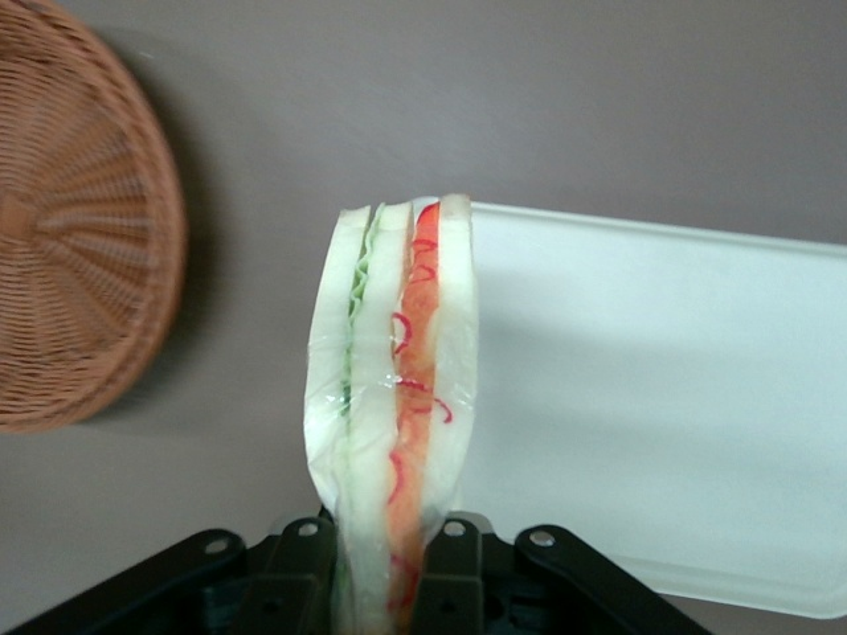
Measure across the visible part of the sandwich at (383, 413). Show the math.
True size ≈ 4.6 cm
Endpoints: (304, 412), (474, 416)
Size in the image = √((474 − 304)² + (416 − 412)²) = 170 px
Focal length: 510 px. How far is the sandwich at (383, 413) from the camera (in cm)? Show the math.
Distance = focal length × true size / size in the image = 510 × 4.6 / 170 = 13.8 cm
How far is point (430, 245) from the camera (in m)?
0.171
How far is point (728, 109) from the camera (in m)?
0.327
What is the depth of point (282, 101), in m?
0.350
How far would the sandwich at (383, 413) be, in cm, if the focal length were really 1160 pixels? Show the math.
Distance = focal length × true size / size in the image = 1160 × 4.6 / 170 = 31.4 cm
